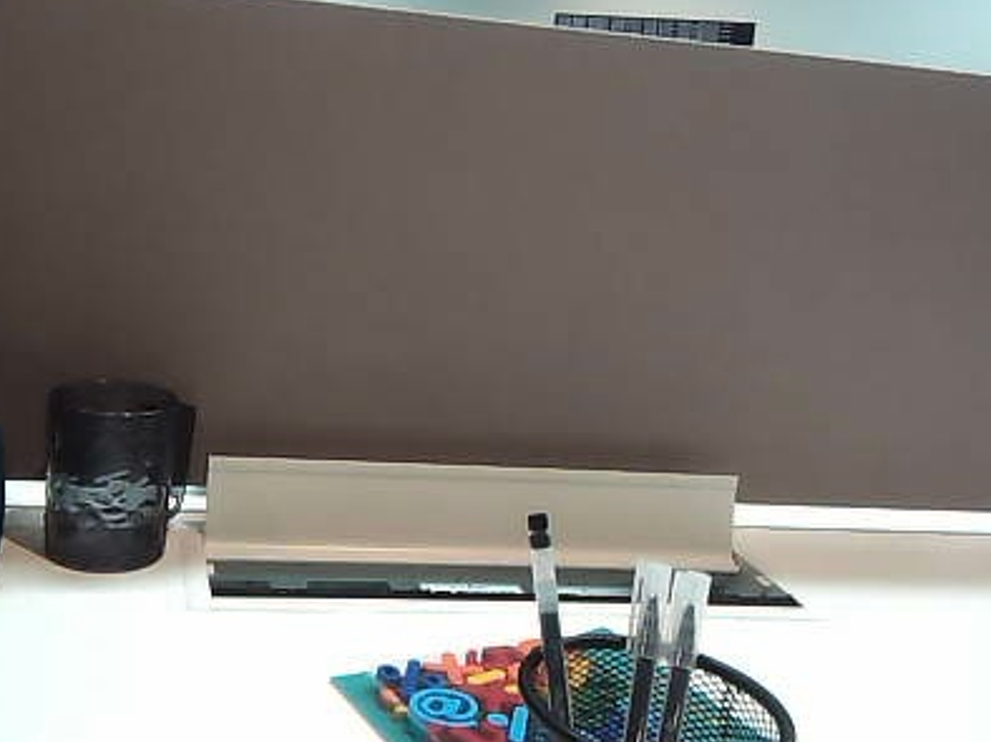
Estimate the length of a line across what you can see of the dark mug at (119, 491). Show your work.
True size ≈ 11.3 cm
Opposite edges: (118, 569), (122, 383)
Size in the image = sqrt((122 - 118)^2 + (569 - 383)^2) = 186 px
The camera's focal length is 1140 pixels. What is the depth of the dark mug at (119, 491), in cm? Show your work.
Distance = focal length * true size / size in the image = 1140 * 11.3 / 186 = 69.3 cm
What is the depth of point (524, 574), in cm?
73.3
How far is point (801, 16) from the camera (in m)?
5.28
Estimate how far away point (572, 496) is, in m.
0.78
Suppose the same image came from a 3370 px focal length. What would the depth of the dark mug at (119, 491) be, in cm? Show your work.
Distance = focal length * true size / size in the image = 3370 * 11.3 / 186 = 204.7 cm
